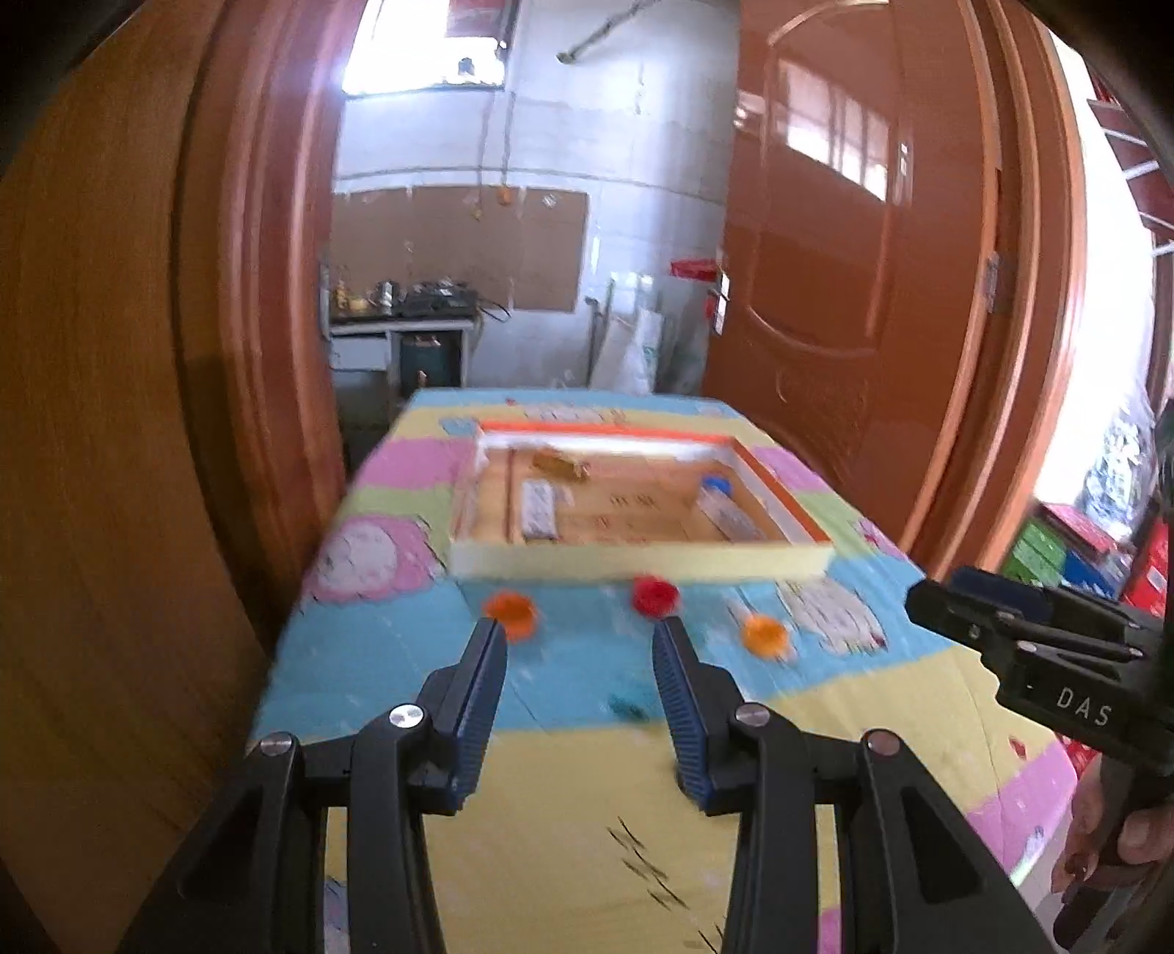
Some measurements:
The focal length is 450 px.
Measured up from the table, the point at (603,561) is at 2 cm.
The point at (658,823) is 0 cm above the table.
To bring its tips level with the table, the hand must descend 10 cm.
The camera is 20 cm above the table.
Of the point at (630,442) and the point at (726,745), the point at (630,442) is lower.
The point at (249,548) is 2 cm above the table.
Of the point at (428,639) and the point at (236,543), the point at (428,639) is lower.
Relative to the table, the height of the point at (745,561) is 2 cm.
